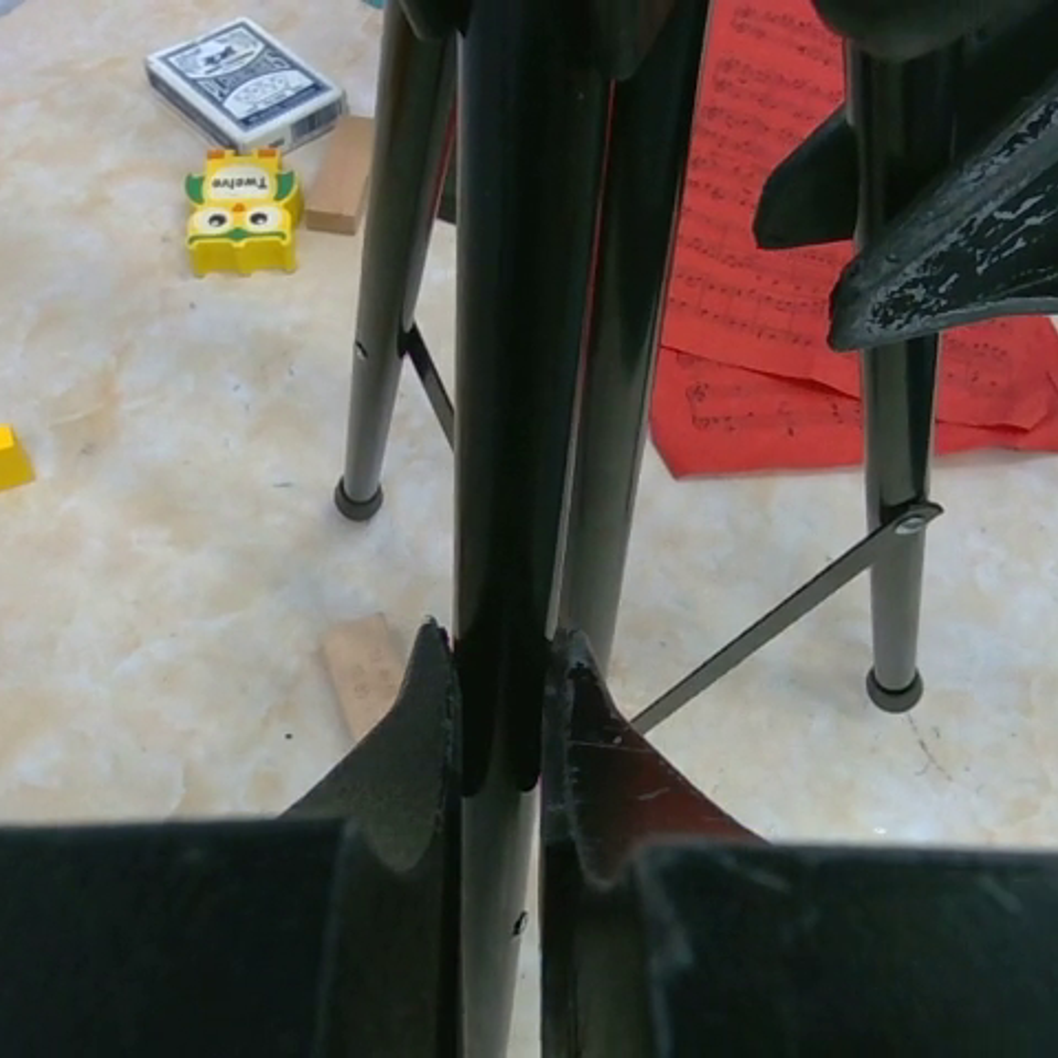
Q1. With the camera held level facing south, which way from centre lies the owl block @ x=247, y=192, east or west?
A1. east

Q2. If a marble started at the owl block @ x=247, y=192 and rolled straight toward the right edge of the photo, would it cross the photo's centre line?
A2. yes

